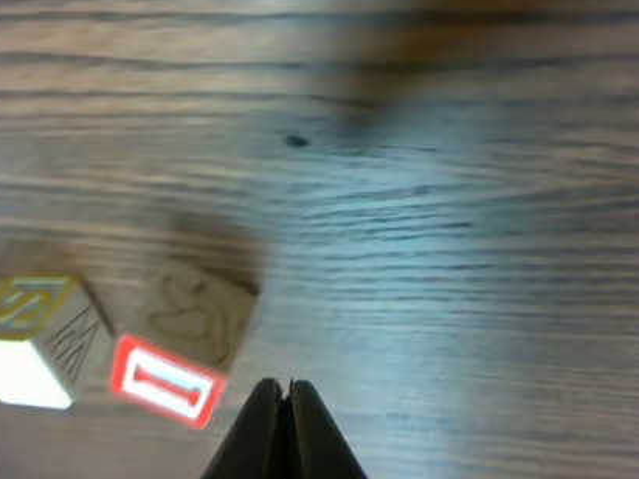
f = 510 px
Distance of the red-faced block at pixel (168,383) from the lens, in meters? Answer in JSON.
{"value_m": 0.130}

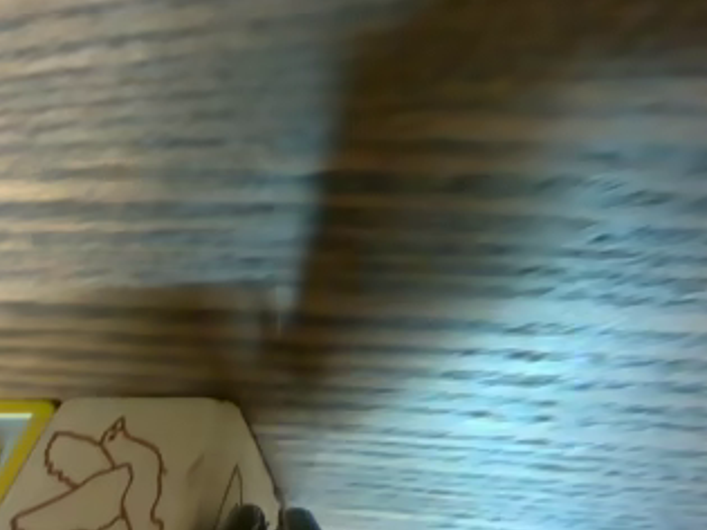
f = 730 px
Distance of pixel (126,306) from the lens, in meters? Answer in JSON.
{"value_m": 0.093}

